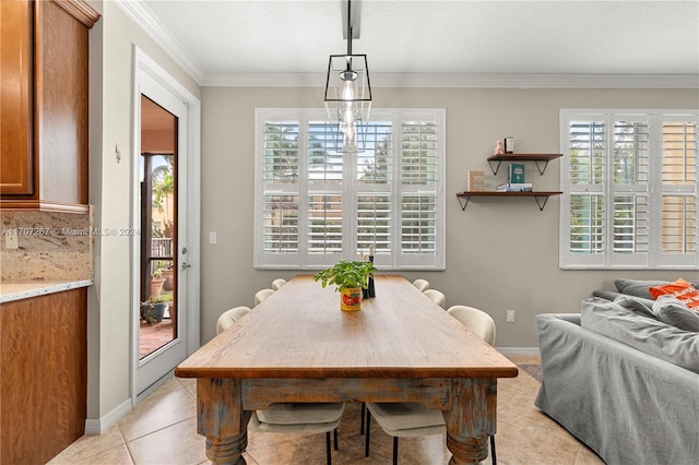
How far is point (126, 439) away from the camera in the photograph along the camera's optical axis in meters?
2.13

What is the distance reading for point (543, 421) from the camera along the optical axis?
231 cm

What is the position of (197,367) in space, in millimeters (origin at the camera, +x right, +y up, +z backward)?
(-477, -423, -1142)

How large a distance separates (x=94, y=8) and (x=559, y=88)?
152 inches

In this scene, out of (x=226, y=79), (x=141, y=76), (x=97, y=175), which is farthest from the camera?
(x=226, y=79)

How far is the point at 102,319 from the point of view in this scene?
7.21 feet

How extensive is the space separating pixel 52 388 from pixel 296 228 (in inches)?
84.0

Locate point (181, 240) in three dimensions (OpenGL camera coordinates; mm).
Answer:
(-1552, -76, -3373)

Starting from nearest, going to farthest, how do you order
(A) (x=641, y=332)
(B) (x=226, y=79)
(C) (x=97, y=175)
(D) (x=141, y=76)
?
(A) (x=641, y=332)
(C) (x=97, y=175)
(D) (x=141, y=76)
(B) (x=226, y=79)

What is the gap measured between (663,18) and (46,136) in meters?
4.01

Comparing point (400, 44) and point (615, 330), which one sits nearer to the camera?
point (615, 330)

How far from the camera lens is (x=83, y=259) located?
2168 millimetres

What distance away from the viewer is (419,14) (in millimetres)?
2561

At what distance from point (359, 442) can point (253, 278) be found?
1944mm

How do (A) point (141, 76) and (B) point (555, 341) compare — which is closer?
(B) point (555, 341)

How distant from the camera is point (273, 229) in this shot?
3.58m

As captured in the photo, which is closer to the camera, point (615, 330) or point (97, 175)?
point (615, 330)

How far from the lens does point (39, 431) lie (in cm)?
186

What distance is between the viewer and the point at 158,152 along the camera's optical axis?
324 centimetres

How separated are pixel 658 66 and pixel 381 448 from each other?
403 cm

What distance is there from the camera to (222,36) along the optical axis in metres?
2.88

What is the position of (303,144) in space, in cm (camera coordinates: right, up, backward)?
(-46, 86, -358)

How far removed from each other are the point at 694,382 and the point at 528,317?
2.23 meters
